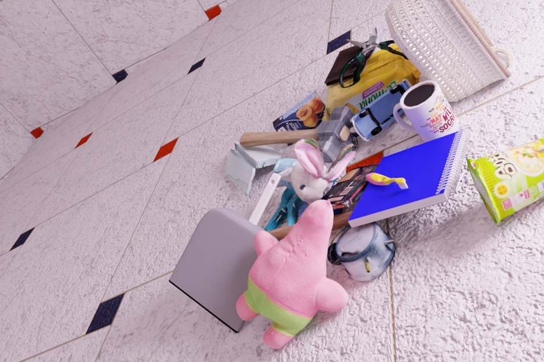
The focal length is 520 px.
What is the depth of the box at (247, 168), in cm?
124.6
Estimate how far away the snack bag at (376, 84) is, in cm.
117.5
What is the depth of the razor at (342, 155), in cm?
104.9
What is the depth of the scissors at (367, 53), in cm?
112.0
